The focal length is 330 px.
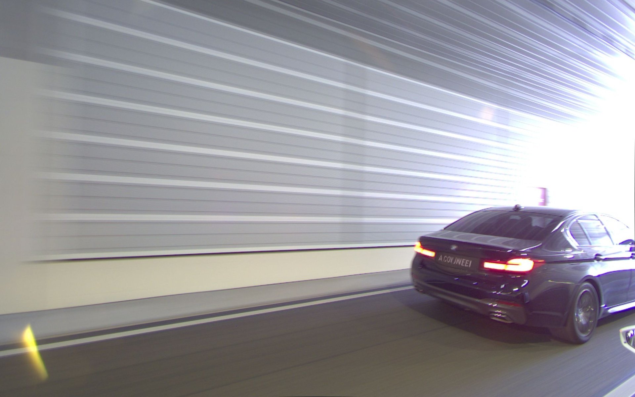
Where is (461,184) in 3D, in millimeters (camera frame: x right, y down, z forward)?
(3560, -390, 8183)

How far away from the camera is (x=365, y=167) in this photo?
6692 mm

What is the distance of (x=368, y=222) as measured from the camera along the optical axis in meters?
6.74

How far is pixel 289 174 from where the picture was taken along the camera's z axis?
5806mm

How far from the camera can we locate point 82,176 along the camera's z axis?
4314 mm

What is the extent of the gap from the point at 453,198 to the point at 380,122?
2792 mm

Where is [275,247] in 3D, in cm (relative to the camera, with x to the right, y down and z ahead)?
(-77, 78, 573)

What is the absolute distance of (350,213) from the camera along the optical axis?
21.4 feet

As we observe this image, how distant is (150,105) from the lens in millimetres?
4700

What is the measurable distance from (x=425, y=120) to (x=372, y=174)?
79.8 inches

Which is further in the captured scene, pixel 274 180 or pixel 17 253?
pixel 274 180

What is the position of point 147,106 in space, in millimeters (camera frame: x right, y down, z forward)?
(-2491, -1318, 4712)

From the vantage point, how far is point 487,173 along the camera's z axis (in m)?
8.77

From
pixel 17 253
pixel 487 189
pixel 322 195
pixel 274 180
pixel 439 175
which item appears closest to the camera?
pixel 17 253

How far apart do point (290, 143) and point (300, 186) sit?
77 centimetres

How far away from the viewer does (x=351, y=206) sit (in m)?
6.49

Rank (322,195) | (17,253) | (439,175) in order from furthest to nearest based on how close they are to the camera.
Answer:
(439,175), (322,195), (17,253)

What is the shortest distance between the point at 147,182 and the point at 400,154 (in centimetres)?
495

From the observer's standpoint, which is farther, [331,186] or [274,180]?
[331,186]

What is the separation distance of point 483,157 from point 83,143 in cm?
866

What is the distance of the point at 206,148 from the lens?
5.10 meters

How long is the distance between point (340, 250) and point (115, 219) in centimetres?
381

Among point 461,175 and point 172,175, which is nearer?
point 172,175
